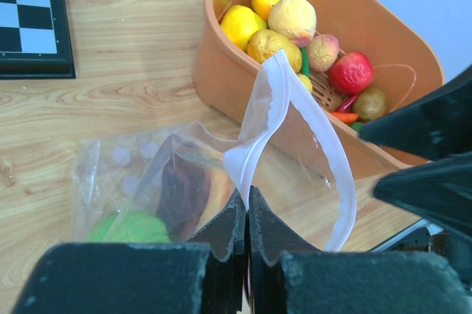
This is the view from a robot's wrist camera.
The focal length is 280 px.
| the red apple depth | 0.508 m |
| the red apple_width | 0.076 m |
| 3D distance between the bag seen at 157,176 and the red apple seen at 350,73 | 0.376 m |
